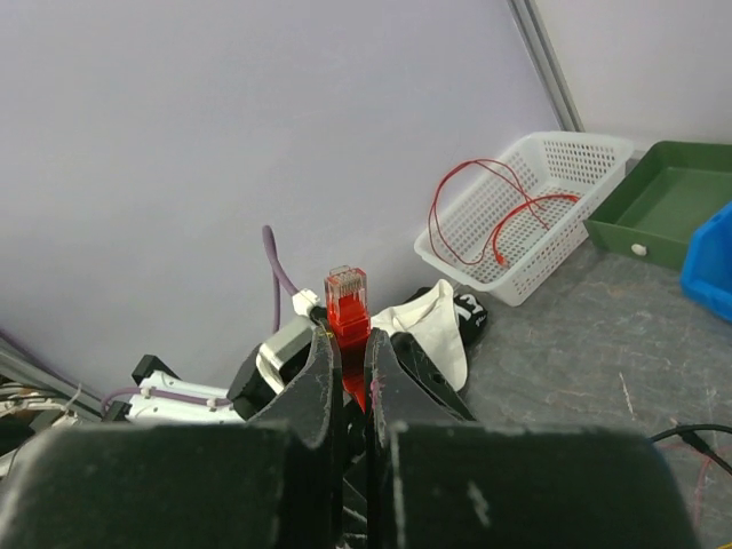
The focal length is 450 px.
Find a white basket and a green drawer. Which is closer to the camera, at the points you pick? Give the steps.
White basket: at (553, 162), depth ≈ 88.6 cm
Green drawer: at (677, 188), depth ≈ 72.2 cm
Comparison: 72.2 < 88.6
Closer to the camera: green drawer
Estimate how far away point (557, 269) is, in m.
0.762
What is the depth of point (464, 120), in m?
0.847
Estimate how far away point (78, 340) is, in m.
0.719
